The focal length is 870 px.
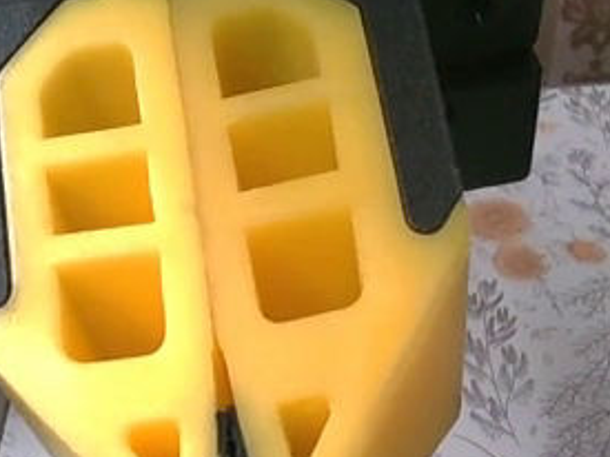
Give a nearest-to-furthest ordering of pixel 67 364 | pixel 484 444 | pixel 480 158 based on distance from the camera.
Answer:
pixel 67 364, pixel 480 158, pixel 484 444

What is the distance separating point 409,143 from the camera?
86 millimetres

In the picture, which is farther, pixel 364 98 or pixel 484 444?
pixel 484 444

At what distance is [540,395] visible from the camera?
417mm

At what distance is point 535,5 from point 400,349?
0.074 m

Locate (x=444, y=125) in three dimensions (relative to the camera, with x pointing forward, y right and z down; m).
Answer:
(0.087, 0.013, -0.010)

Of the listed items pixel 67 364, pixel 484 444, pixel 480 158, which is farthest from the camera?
pixel 484 444

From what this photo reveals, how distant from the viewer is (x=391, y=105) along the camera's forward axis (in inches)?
3.44

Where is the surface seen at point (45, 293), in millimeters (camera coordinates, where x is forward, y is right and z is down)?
(82, -25, 6)

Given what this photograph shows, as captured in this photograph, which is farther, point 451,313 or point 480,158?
point 480,158

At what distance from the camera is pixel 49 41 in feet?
0.304

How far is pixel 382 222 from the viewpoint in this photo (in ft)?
0.273

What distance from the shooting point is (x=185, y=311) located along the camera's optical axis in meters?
0.081

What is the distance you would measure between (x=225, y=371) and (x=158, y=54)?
0.111 feet

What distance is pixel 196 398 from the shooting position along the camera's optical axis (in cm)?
7.8

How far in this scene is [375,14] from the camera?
0.300 ft

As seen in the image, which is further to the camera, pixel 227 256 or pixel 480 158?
pixel 480 158

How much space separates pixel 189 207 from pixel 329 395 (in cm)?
2.3

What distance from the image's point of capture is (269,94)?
8.9 centimetres

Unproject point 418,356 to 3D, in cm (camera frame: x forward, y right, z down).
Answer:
(8.0, 1.0, 1.2)

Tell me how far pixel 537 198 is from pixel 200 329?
485 millimetres
